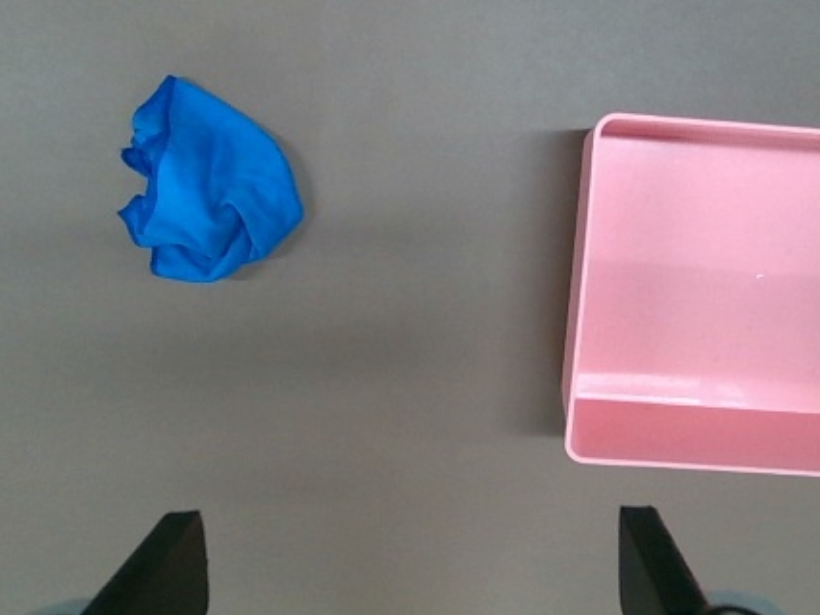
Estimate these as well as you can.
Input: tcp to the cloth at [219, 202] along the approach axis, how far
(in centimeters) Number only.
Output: 39.3
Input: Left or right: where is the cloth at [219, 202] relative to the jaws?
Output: left
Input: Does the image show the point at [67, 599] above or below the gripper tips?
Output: below
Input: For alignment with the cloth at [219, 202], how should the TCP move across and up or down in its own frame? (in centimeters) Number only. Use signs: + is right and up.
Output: (-16.3, 5.3)
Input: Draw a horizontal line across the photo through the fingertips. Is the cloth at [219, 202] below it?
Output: no
